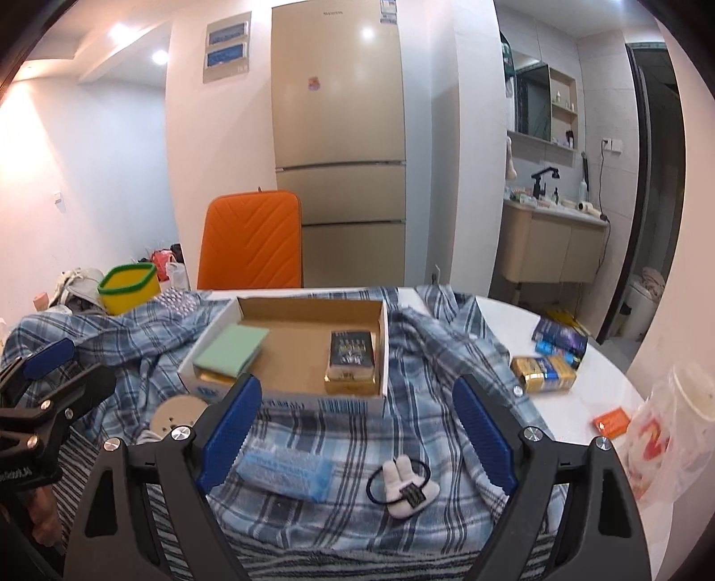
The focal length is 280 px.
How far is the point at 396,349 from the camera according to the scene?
0.360m

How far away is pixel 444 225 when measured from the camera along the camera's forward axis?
132.5 centimetres

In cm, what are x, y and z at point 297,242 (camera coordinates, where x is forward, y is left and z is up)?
(66.7, 15.0, 14.8)

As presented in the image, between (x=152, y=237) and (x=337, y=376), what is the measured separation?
3.424 m

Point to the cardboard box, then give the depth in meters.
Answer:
(309,358), 0.357 meters

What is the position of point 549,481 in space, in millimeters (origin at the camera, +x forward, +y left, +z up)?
(46, -49, -46)

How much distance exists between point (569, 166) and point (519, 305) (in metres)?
1.133

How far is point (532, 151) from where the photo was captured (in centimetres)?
131.6

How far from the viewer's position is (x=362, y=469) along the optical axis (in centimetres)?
21.7

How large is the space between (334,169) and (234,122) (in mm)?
896

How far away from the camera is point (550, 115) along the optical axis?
112.3 cm

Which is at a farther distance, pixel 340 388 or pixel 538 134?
pixel 538 134

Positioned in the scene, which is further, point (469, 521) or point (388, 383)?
point (388, 383)

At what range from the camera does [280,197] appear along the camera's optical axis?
0.660m

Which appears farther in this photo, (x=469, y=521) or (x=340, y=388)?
(x=340, y=388)

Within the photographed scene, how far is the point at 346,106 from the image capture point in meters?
0.859

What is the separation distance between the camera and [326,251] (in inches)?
45.27

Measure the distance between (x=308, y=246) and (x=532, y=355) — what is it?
0.976 m

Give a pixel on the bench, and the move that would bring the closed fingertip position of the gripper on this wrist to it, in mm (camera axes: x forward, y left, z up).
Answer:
[577,407], offset (115, -277, -98)
